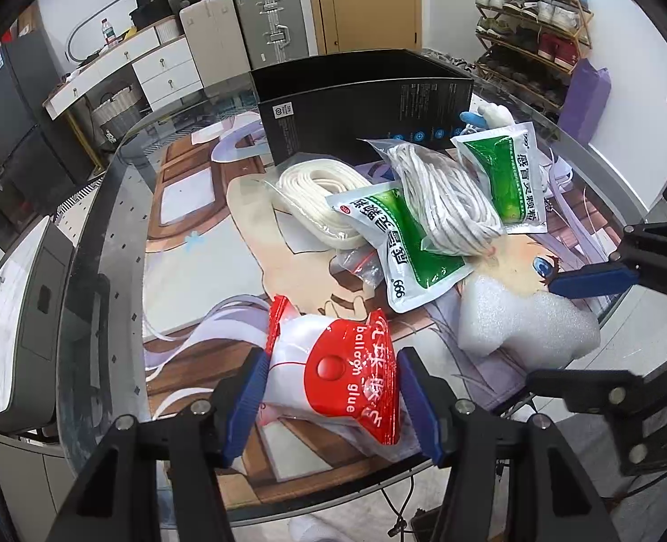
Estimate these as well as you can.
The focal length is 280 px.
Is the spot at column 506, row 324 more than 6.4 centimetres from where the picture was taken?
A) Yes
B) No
A)
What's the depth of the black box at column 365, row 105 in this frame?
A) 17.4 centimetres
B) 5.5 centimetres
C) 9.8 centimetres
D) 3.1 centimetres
A)
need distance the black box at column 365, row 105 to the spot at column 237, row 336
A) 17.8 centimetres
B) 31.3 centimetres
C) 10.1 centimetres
A)
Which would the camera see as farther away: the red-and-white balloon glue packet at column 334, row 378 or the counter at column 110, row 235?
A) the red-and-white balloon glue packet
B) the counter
B)
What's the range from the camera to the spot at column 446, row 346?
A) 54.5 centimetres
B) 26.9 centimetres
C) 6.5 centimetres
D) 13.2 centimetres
D)
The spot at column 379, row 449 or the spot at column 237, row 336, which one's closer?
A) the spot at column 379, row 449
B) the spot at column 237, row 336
A)
